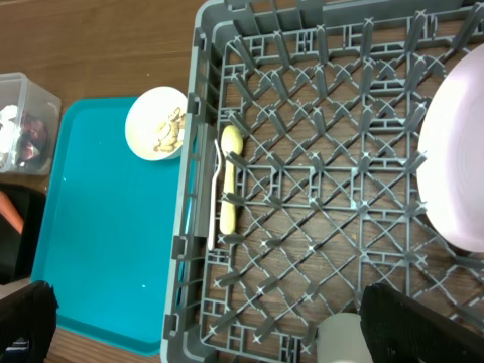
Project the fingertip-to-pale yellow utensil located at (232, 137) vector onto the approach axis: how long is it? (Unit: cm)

37.9

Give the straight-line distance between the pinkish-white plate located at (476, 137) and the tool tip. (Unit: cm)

34.0

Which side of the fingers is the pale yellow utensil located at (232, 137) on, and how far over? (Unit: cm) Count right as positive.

+3.2

